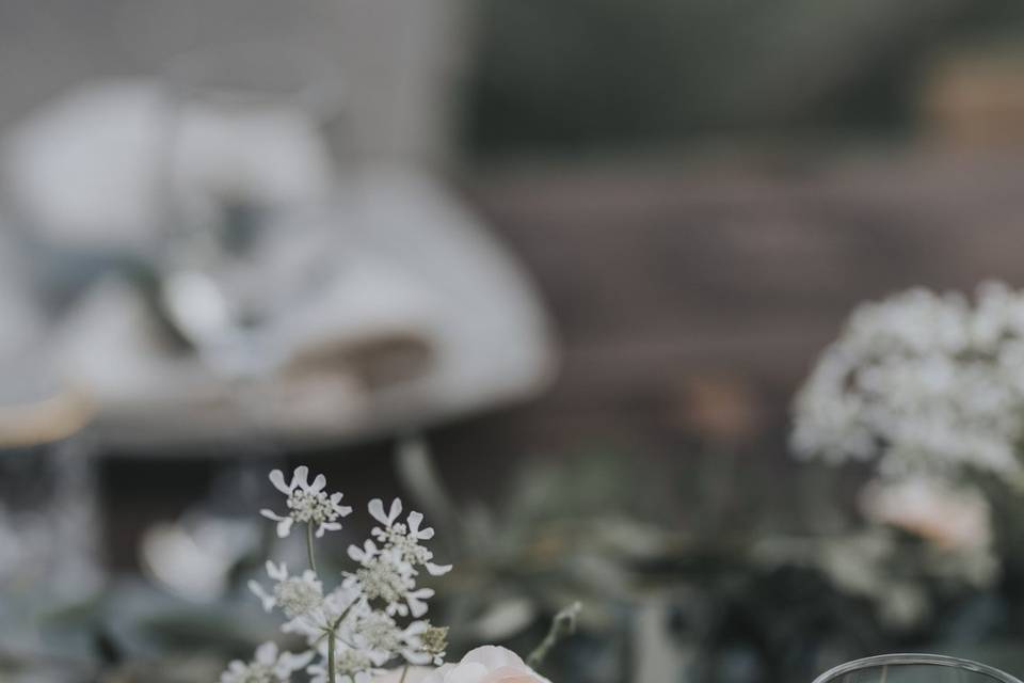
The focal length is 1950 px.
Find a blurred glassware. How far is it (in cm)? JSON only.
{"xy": [244, 197], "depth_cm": 92.5}
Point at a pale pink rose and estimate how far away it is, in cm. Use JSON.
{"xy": [931, 511], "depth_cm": 75.3}
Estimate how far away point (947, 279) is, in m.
1.263
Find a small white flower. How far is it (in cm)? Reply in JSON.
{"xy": [306, 503], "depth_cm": 51.1}
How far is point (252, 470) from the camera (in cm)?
99.9
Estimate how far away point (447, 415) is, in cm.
104.1
